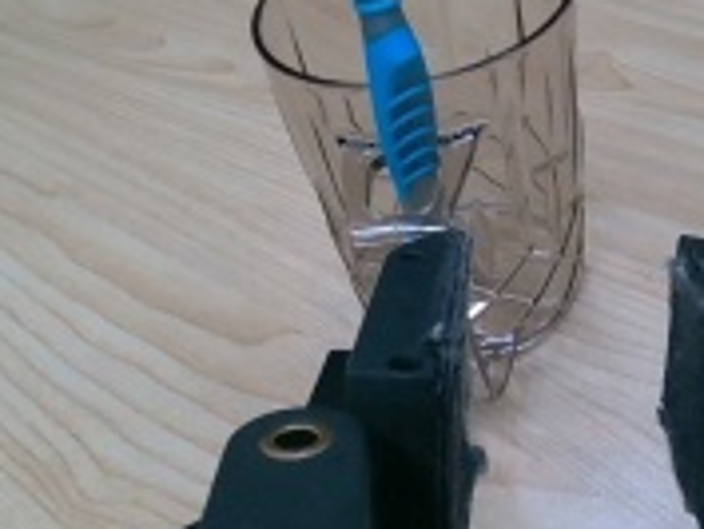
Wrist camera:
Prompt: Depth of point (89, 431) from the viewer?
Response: Point (89, 431) lies at roughly 270 mm from the camera.

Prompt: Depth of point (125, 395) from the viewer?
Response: The scene depth at point (125, 395) is 276 mm.

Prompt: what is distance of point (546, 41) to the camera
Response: From the lens, point (546, 41) is about 182 mm away.

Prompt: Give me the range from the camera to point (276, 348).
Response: Measured from the camera, point (276, 348) is 275 mm away.

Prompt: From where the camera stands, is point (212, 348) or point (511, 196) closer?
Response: When point (212, 348) and point (511, 196) are compared by distance to the camera, the closer is point (511, 196).

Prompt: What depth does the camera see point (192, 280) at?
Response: Point (192, 280) has a depth from the camera of 306 mm.

